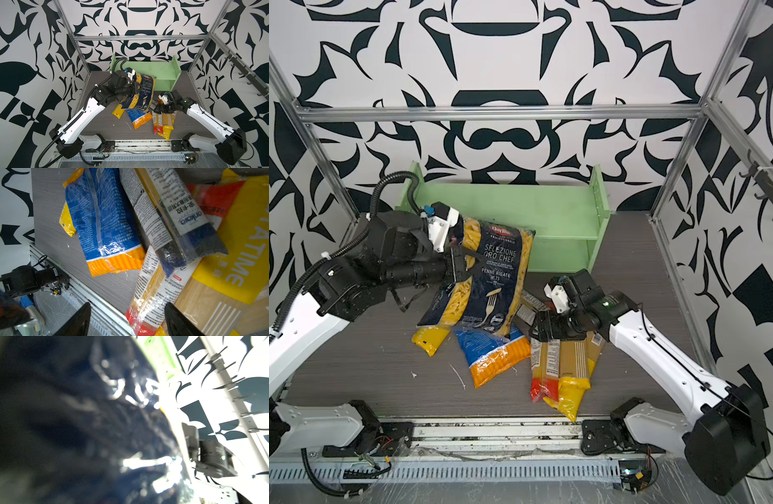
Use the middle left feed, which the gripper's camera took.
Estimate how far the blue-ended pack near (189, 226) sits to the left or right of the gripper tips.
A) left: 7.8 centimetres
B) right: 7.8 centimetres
B
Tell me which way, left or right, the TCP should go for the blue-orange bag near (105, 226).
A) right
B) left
B
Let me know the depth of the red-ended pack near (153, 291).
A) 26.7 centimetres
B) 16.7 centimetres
B
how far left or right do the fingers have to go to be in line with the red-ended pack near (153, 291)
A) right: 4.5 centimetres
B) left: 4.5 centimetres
A
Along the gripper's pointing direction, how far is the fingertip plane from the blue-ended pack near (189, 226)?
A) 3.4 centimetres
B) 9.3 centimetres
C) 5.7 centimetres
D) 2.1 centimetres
C
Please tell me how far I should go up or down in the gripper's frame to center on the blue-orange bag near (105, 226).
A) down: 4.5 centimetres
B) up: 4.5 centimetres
B
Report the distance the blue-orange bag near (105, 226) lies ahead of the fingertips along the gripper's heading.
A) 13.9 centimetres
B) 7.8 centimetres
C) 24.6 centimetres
A
